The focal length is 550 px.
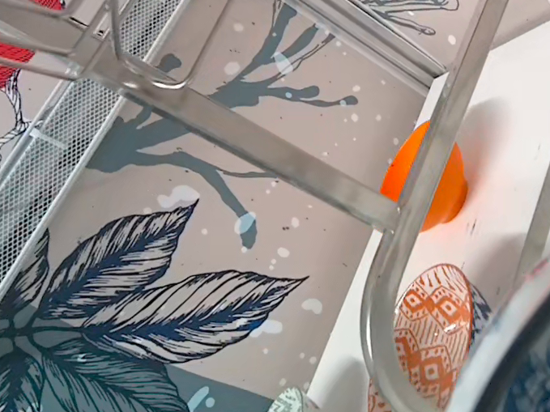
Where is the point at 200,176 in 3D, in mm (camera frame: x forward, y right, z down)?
(726, -79, -38)

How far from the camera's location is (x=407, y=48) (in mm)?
749

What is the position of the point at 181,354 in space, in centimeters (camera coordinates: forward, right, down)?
(71.4, -9.3, 15.7)

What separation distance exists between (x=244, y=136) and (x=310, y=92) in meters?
0.55

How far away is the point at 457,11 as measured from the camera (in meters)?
0.63

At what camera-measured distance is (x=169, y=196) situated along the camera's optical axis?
2.357ft

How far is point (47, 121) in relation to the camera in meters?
0.65

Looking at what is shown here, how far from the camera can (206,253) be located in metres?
0.72

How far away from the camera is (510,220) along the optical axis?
41.6 centimetres

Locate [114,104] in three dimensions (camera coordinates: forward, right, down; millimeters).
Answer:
(664, -161, -108)

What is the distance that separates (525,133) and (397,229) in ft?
0.90

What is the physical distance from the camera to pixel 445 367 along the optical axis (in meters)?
0.40

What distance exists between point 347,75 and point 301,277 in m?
0.27

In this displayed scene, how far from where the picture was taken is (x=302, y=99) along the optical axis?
75.4 centimetres

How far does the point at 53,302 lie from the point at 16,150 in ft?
0.51

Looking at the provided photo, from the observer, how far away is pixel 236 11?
74.0cm
